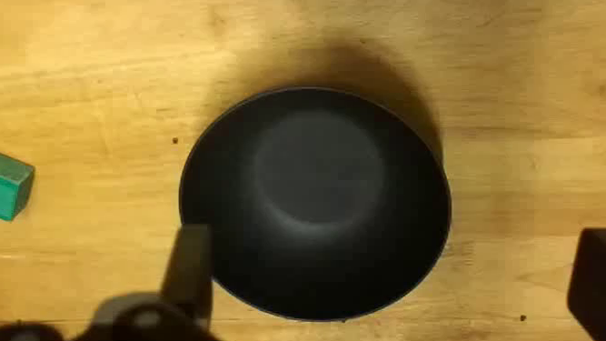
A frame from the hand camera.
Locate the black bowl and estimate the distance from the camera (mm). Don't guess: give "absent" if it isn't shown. column 317, row 276, 502mm
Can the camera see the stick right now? no
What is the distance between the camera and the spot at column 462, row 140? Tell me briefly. From where the picture was taken, the spot at column 462, row 140 is about 473mm away.
